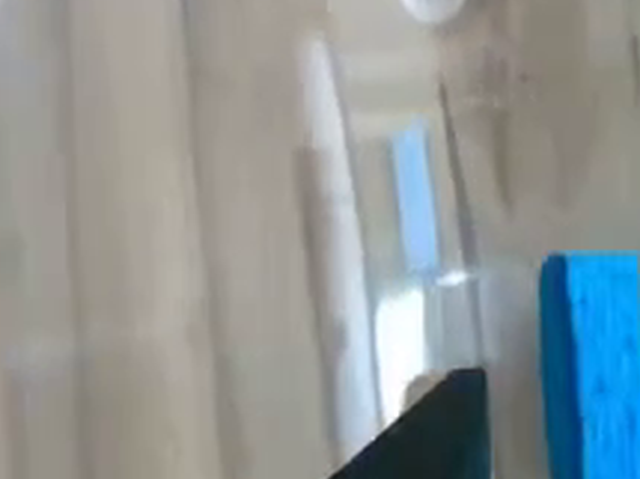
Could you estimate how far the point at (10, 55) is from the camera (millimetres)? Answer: 307 millimetres
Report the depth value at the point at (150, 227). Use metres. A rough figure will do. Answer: 0.29 metres
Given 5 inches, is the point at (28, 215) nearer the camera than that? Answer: no
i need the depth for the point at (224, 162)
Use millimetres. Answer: 288 millimetres
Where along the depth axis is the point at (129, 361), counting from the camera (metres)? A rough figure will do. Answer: 0.29 metres
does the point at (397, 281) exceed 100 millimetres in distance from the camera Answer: yes
